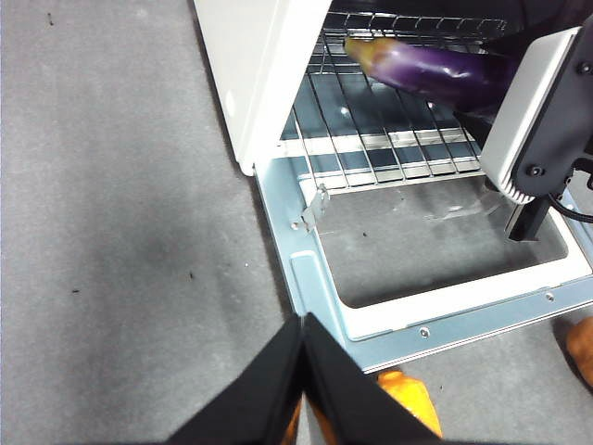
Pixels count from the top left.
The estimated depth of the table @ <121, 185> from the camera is 32.1 centimeters.
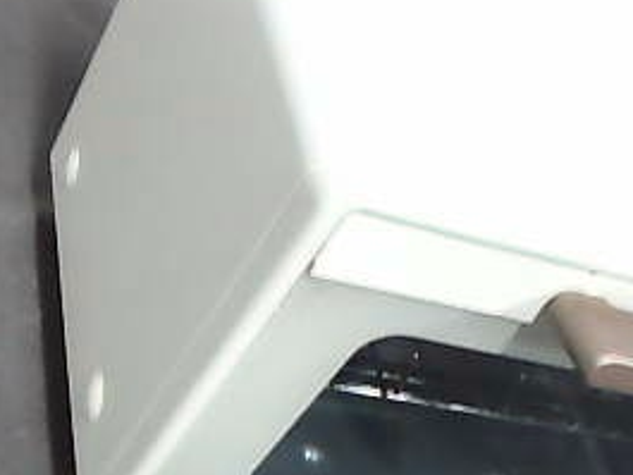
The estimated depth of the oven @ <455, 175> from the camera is 28.7 centimeters.
